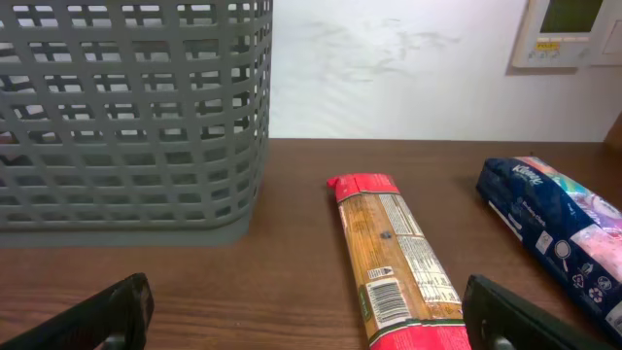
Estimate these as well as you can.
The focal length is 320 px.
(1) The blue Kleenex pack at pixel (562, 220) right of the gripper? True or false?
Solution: True
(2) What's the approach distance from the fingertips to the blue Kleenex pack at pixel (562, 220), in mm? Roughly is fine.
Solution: 195
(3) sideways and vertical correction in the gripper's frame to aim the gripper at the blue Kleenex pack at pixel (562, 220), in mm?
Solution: right: 253 / down: 100
